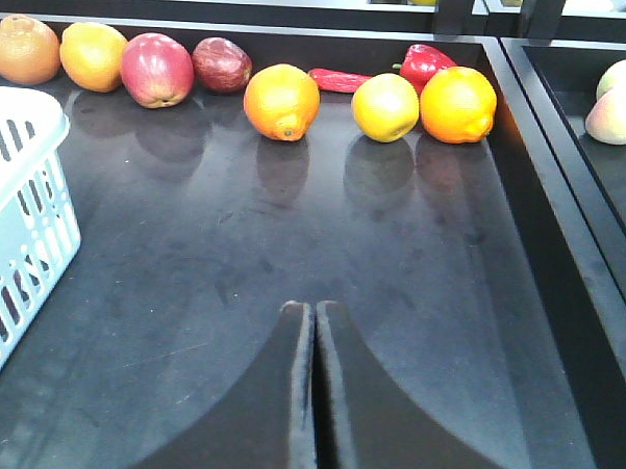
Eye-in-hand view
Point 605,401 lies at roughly 36.6 centimeters from the camera.
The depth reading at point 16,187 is 36.6 centimeters.
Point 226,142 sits 66.0 centimeters from the camera.
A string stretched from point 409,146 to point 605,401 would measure 38.4 centimeters.
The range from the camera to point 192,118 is 70.1 centimeters.
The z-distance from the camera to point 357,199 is 58.4 centimeters.
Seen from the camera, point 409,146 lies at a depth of 66.3 centimeters.
